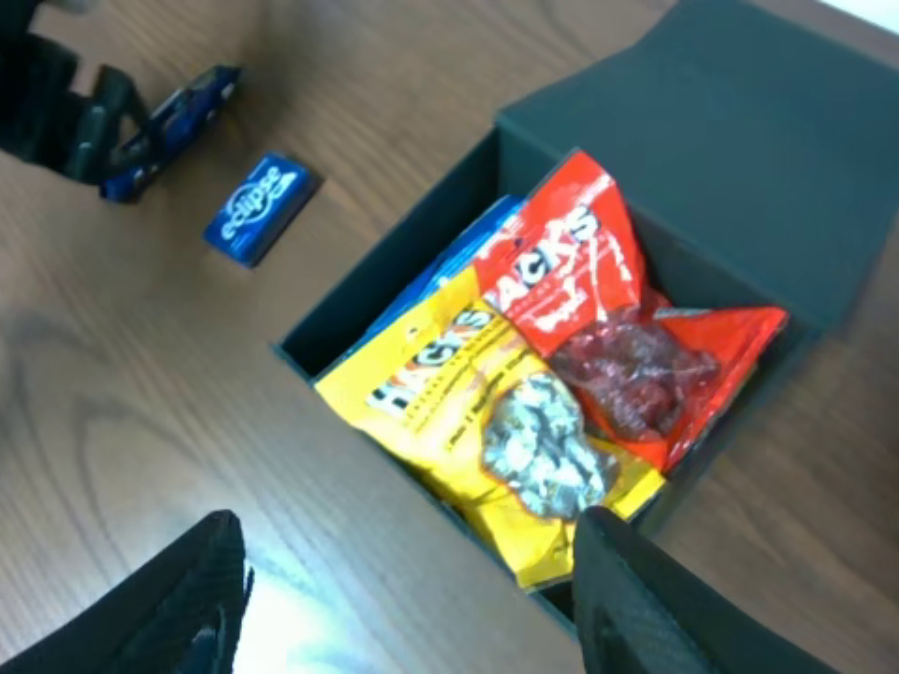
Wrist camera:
What's the planar correction from the current tool axis to the lid? Use a full sentence.
=> Centering the claw on the lid means moving it 0.242 metres to the right and 0.022 metres up.
Check which is nearer my gripper tips — the yellow snack packet at (446,386) or the red snack packet at (654,362). Use a full sentence.
=> Out of the yellow snack packet at (446,386) and the red snack packet at (654,362), the TCP is closer to the yellow snack packet.
What distance along the pointing axis separates the jaws from the lid? Use a full sentence.
=> Projected onto the approach axis, the distance from the fingertips to the lid comes to 0.349 metres.
